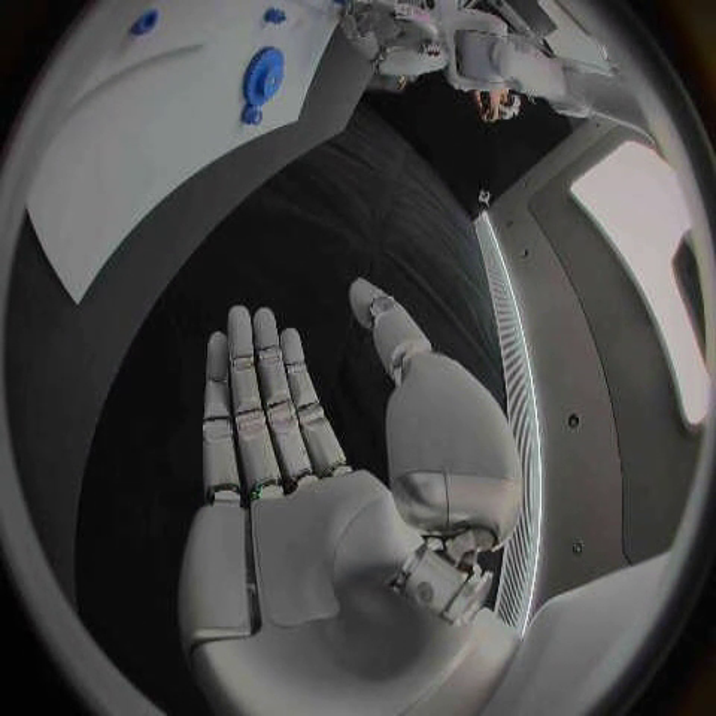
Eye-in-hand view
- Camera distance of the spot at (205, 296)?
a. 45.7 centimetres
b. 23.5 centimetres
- a.
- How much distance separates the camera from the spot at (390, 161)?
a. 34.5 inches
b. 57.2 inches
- b.
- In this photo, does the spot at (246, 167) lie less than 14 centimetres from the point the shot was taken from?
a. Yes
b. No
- b.
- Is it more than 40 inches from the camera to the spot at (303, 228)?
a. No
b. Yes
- a.
